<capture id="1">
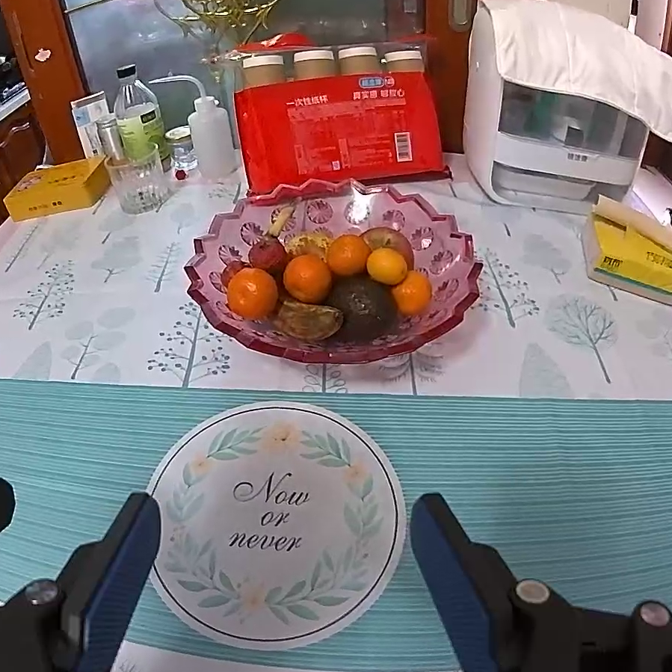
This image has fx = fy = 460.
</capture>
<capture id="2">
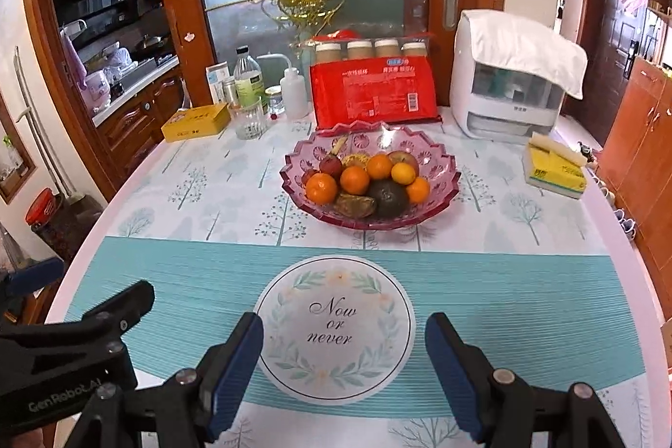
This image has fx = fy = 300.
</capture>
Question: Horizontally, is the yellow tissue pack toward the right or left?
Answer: Left

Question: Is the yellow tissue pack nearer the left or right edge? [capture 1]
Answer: Right

